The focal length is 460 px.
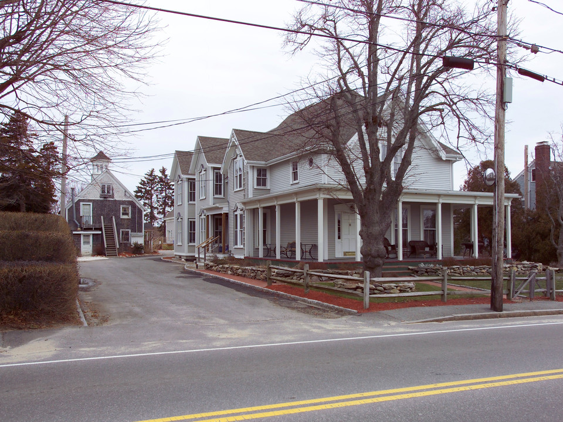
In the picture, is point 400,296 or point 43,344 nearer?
point 43,344

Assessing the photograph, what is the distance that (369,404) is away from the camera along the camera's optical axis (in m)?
5.35

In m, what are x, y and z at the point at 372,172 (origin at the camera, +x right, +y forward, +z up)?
(3.14, 15.84, 1.35)

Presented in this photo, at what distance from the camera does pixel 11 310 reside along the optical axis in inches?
420

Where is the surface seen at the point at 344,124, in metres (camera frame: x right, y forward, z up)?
(2.53, 18.36, 3.47)

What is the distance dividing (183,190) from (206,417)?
110ft

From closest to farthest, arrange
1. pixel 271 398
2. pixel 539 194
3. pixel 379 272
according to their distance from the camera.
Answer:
pixel 271 398, pixel 379 272, pixel 539 194

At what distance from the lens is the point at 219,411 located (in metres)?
5.14

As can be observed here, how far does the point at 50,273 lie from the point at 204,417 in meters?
7.46

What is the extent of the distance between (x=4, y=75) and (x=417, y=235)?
21.5 meters

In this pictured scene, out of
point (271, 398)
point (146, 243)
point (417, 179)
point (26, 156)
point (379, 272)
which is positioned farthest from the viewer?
point (146, 243)

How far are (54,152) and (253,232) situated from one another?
16.8m

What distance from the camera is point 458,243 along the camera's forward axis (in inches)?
1652

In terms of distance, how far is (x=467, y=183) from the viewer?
4166 cm

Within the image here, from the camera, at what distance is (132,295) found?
16.9m

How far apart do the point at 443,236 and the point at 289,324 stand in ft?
60.1

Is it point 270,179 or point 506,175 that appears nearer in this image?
point 270,179

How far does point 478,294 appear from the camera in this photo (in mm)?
15615

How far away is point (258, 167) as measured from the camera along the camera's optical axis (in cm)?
2817

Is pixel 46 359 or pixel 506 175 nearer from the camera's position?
pixel 46 359

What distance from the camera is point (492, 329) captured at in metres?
10.6

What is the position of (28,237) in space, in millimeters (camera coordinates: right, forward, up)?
(-6454, 11751, -680)

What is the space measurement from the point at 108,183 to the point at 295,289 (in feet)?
125
